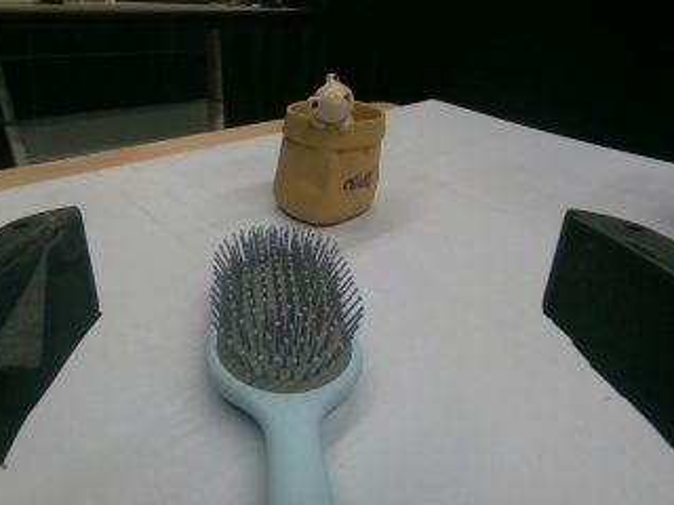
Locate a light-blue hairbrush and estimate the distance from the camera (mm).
x=287, y=337, 192 mm
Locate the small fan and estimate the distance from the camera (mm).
I don't see any small fan in this image.
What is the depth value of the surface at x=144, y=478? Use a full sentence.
The camera sees the surface at x=144, y=478 at a depth of 162 mm.
